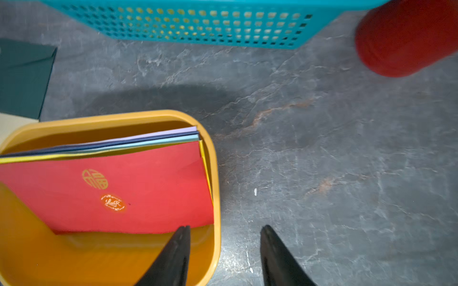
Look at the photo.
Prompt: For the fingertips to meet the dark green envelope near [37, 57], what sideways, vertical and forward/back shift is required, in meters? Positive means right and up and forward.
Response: -0.304, +0.088, +0.222

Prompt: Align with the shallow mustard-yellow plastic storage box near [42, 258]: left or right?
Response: left

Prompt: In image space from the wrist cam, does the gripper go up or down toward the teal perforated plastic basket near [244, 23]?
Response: up

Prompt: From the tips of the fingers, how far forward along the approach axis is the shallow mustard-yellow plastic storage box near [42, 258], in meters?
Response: 0.047

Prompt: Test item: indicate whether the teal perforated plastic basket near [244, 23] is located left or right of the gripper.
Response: right

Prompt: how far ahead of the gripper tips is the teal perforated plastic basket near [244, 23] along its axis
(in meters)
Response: 0.129

